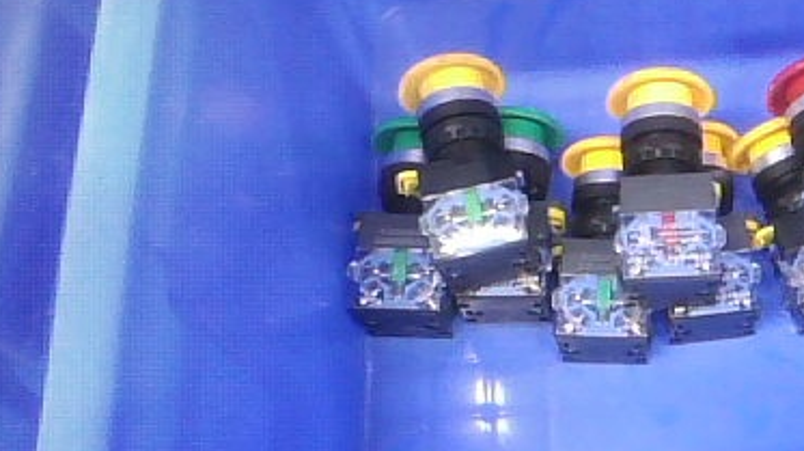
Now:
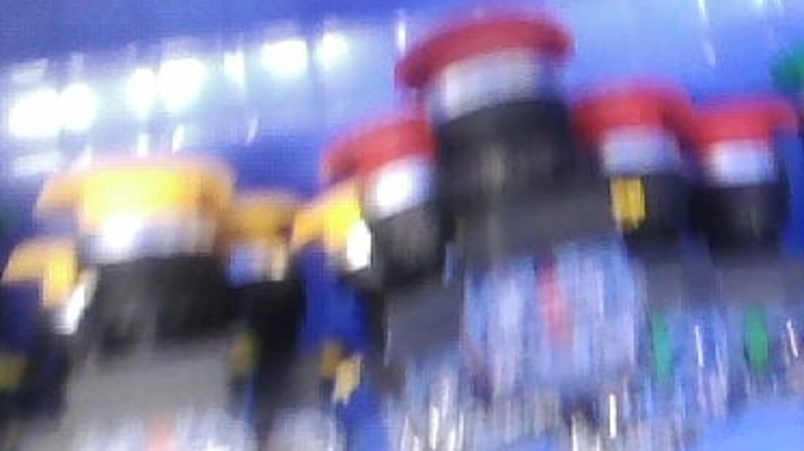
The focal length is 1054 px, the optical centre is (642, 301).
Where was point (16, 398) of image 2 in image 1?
[562, 235]
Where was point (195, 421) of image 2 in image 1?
[688, 214]
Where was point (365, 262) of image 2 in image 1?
[782, 156]
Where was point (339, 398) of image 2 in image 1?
[757, 248]
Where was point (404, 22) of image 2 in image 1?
[801, 50]
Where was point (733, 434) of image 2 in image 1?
out of view
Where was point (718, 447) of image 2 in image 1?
out of view
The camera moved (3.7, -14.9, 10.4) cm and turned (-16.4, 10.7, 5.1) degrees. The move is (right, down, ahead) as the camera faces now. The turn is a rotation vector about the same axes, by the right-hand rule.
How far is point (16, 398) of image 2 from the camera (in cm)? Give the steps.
Same point in image 1: (562, 235)
Lens distortion: small
Corrected for the turn = (562, 235) rotated by (16.4, -10.7, -5.1) degrees = (326, -73)
Parallax in y = -73 - 398 = -471 px
Pixels from centre = -73 - 301 = -374 px
Depth = (focal length × move down - pixels from centre × move ahead) / parallax = (1054 × (-14.9) - (-374) × 10.4) / (-471) = (-15704.6 - (-3889.6)) / (-471) = -11815 / (-471) = 25.1 cm
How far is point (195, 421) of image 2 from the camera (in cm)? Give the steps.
Same point in image 1: (688, 214)
Lens distortion: small
Corrected for the turn = (688, 214) rotated by (16.4, -10.7, -5.1) degrees = (462, -104)
Parallax in y = -104 - 421 = -525 px
Pixels from centre = -104 - 301 = -405 px
Depth = (focal length × move down - pixels from centre × move ahead) / parallax = (1054 × (-14.9) - (-405) × 10.4) / (-525) = (-15704.6 - (-4212)) / (-525) = -11492.6 / (-525) = 21.9 cm
